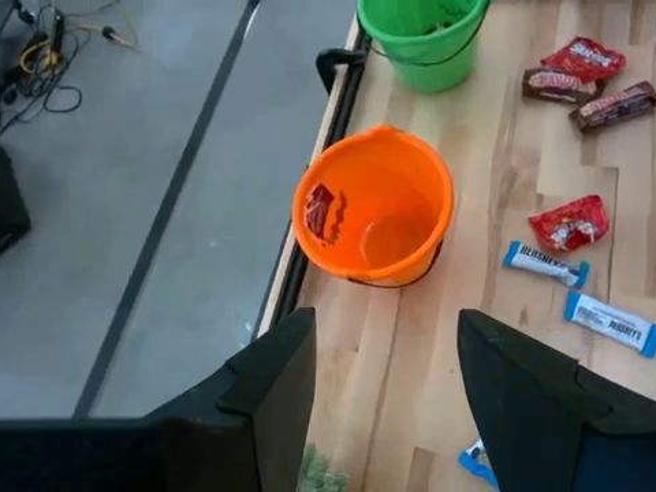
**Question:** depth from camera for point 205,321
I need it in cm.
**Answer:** 160 cm

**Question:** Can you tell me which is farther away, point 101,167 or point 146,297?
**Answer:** Point 101,167

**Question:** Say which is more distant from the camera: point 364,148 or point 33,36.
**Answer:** Point 33,36

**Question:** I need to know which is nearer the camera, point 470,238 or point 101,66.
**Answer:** Point 470,238

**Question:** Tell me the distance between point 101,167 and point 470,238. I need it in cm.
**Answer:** 200 cm

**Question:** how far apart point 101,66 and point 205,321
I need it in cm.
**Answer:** 160 cm

